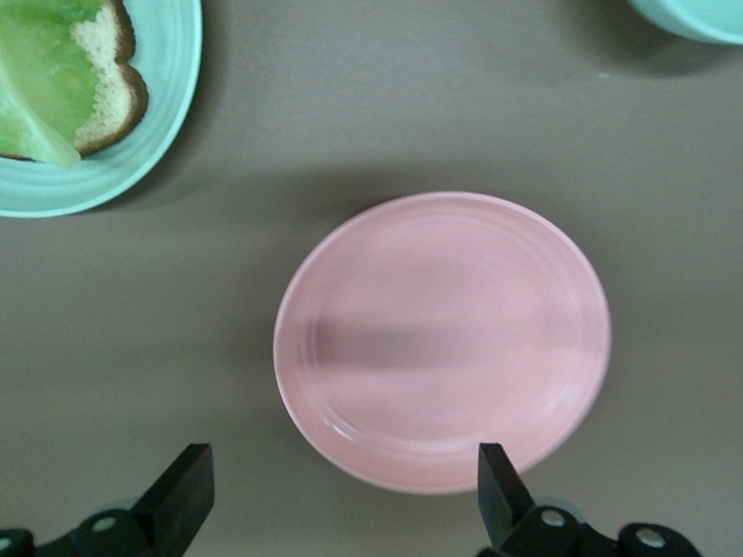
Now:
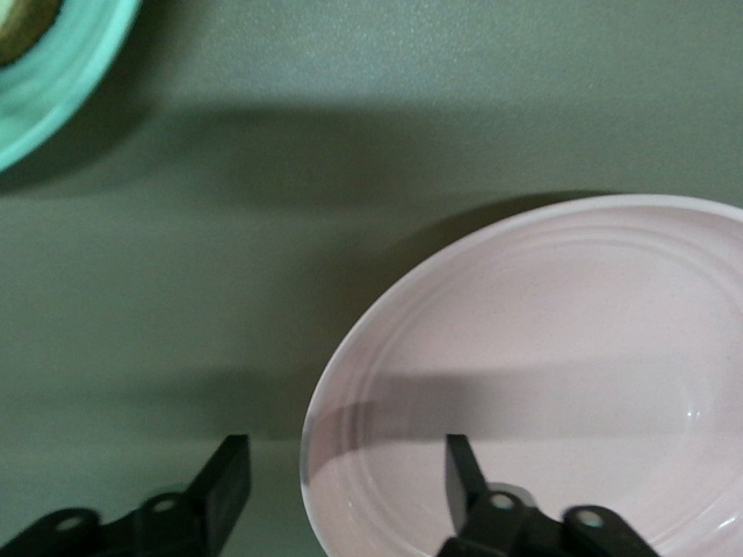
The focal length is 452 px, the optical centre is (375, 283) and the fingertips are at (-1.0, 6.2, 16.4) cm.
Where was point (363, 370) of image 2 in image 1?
[307, 328]
